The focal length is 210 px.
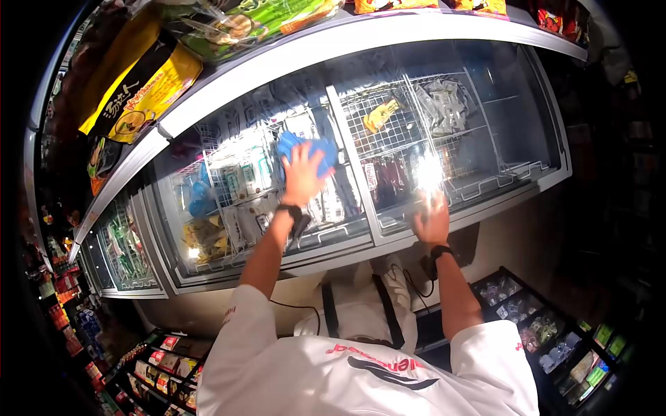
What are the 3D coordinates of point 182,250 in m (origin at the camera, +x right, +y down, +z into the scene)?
(-0.709, 0.204, 0.739)

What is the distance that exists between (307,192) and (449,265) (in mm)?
378

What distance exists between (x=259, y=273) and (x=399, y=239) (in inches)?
15.05

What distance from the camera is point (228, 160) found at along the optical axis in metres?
0.752

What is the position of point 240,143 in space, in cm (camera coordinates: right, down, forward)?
(-40.1, -24.1, 75.9)

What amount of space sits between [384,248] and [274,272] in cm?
31.7

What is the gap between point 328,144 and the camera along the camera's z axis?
548 millimetres

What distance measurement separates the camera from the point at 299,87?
0.692m

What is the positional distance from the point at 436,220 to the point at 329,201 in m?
0.365

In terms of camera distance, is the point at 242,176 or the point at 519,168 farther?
the point at 242,176

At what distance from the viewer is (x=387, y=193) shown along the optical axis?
0.818m

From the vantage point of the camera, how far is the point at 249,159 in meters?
0.810

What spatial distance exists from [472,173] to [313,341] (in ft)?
3.145

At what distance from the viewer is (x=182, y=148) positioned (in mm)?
831

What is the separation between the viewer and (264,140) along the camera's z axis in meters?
0.757

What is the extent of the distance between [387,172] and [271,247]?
22.49 inches

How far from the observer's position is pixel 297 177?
20.10 inches

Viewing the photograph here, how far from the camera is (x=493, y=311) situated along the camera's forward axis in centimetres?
103.7

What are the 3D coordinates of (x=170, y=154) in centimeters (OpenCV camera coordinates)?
(-84.1, -24.5, 77.7)
